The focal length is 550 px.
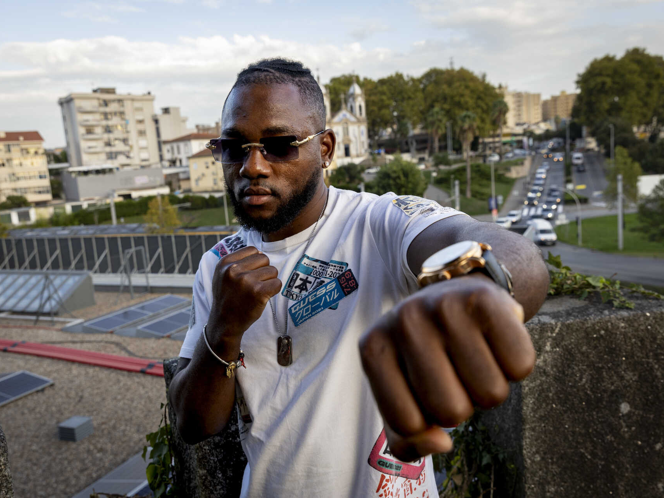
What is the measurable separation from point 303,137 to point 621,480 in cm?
230

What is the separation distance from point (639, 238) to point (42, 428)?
4093 centimetres

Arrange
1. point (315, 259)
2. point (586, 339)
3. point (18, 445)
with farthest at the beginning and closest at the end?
point (18, 445)
point (586, 339)
point (315, 259)

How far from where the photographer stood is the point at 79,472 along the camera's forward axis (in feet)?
23.2

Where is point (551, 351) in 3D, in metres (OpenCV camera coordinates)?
(1.06, 0.49, 2.64)

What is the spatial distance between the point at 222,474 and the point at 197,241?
1909 cm

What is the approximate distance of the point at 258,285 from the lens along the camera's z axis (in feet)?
5.09

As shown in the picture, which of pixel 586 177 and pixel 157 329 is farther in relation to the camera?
pixel 586 177

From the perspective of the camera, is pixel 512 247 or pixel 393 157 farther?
pixel 393 157

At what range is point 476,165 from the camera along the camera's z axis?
238 ft

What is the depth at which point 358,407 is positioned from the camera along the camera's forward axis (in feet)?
5.69

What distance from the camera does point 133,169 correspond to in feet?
244

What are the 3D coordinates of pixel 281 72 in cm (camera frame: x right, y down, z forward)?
(-17, -61, 191)

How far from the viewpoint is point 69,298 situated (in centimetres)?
1731

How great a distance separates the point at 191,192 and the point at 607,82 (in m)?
59.1

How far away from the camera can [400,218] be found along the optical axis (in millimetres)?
1598

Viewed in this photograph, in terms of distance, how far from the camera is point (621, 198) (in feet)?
116

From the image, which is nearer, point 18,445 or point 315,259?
point 315,259

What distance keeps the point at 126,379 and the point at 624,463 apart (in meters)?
9.29

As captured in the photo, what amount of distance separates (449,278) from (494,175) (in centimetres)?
7353

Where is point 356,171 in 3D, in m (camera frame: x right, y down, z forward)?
(2.56, -8.22, 58.27)

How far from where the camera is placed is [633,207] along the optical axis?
51685 mm

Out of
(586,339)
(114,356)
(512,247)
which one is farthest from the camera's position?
(114,356)
